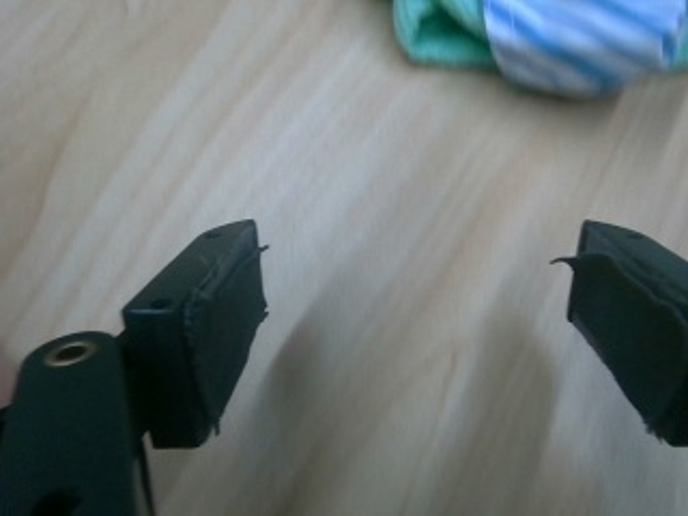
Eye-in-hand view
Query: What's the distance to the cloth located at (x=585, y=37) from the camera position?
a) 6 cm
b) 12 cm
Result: b
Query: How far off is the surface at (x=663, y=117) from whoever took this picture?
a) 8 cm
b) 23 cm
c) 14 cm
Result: c
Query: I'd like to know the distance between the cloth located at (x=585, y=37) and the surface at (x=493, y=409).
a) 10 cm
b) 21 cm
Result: a
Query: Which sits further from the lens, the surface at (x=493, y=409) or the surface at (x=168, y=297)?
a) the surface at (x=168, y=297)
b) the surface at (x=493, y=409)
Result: b
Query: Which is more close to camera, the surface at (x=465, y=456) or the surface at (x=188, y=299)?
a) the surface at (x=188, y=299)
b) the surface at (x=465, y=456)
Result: a
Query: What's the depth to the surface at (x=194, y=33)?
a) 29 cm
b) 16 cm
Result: b
